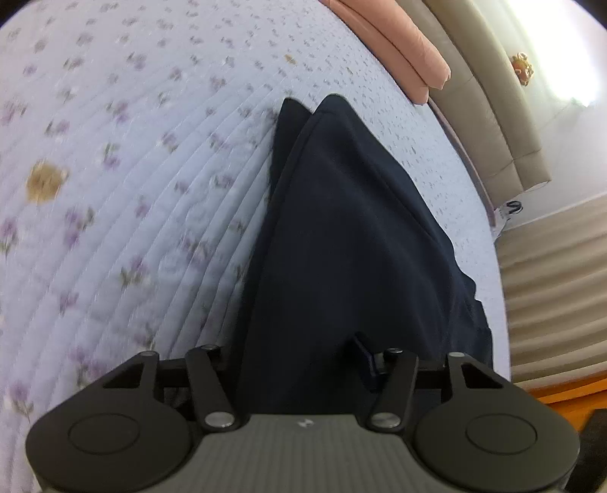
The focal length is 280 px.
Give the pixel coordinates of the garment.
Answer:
[352, 227]

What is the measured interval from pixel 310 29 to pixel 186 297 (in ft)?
1.70

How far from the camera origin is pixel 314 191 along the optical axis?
0.17 m

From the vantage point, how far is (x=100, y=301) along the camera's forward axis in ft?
0.34

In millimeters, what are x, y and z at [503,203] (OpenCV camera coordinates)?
(1444, -463, 1668)

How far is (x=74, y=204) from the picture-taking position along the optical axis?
0.10 m

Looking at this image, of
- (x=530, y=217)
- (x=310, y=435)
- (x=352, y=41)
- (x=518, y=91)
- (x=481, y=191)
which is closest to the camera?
(x=310, y=435)

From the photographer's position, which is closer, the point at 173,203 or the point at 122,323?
the point at 122,323

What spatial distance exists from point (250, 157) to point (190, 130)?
0.05 m

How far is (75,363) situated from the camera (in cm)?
8.7

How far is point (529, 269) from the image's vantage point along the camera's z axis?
5.462 feet

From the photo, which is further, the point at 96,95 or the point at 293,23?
the point at 293,23

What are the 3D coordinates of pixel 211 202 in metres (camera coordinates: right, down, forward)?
(-0.056, -0.038, 0.160)

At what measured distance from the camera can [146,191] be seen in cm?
13.0

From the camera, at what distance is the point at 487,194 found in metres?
1.60

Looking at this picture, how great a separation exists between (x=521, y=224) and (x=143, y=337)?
2718 mm

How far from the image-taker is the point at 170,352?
4.79 inches

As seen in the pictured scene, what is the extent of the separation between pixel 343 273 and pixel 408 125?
640mm
